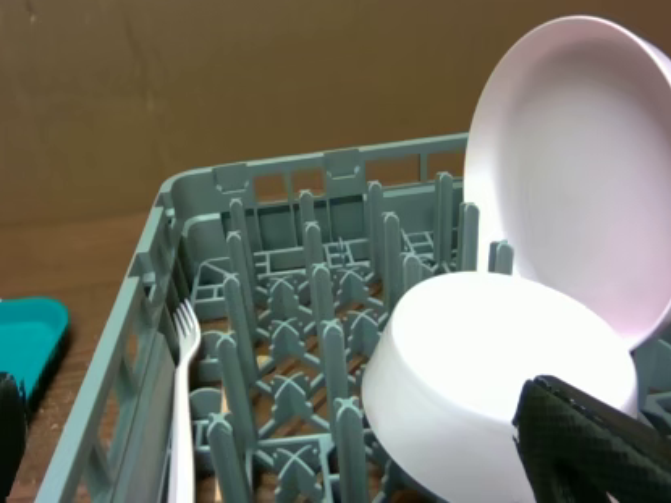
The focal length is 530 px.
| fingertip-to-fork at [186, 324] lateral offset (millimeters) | 59 left |
